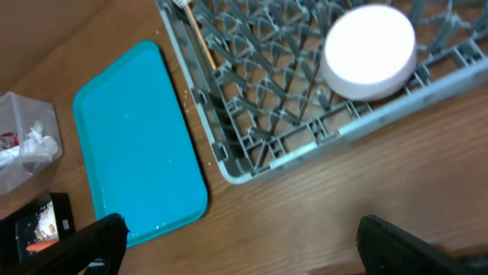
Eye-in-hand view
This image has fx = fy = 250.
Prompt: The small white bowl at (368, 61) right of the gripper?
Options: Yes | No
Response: Yes

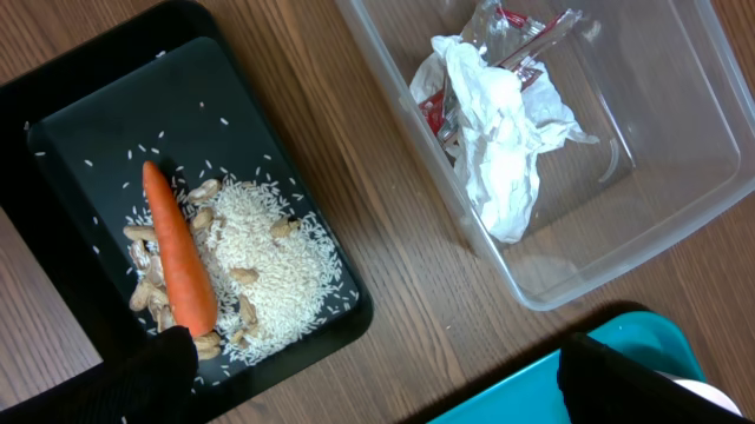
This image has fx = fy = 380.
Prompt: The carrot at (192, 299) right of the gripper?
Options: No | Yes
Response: No

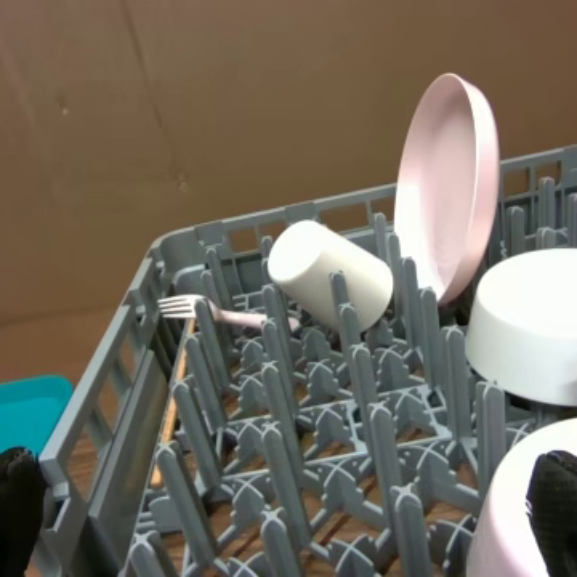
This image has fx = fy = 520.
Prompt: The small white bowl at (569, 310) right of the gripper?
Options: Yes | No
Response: Yes

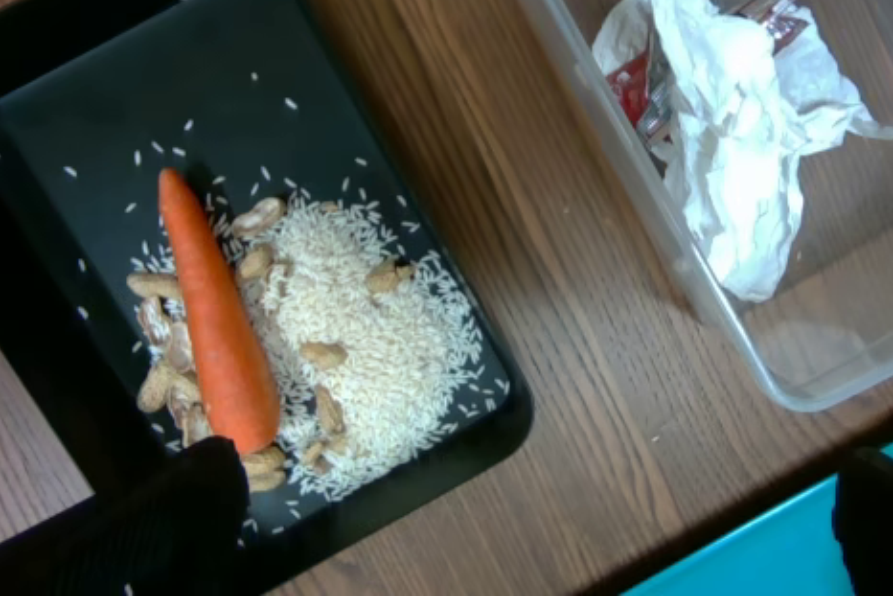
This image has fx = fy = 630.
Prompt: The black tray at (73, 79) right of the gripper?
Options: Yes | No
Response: No

